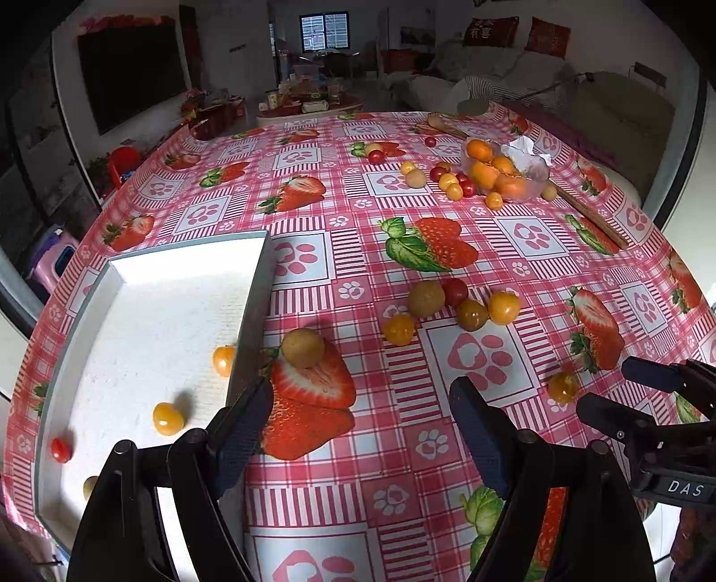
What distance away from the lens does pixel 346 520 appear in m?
0.12

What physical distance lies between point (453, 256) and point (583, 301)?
0.457 ft

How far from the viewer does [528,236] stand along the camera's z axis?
257 millimetres

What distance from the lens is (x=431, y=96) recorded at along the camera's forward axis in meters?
1.55

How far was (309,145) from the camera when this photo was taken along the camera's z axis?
41.6 cm

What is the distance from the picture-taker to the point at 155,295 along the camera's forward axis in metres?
0.21

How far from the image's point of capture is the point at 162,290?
0.22 metres

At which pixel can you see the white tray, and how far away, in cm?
[134,323], 19.5 cm

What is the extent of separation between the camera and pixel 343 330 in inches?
7.61

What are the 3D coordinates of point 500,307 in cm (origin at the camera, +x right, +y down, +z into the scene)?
(9.8, 0.1, 17.8)

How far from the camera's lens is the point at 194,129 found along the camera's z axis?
6.698 ft

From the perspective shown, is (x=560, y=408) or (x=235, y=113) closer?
(x=560, y=408)

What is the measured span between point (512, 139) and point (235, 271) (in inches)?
23.83

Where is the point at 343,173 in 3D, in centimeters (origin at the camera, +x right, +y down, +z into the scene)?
(-2.4, -18.0, 34.3)

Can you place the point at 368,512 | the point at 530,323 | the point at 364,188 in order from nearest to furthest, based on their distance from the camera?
the point at 368,512
the point at 530,323
the point at 364,188

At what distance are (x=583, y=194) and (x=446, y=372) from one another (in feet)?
1.39

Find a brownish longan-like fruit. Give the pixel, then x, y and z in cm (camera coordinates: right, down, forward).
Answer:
(303,347), at (-3.4, 2.5, 16.2)

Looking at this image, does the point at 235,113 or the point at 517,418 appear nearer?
the point at 517,418
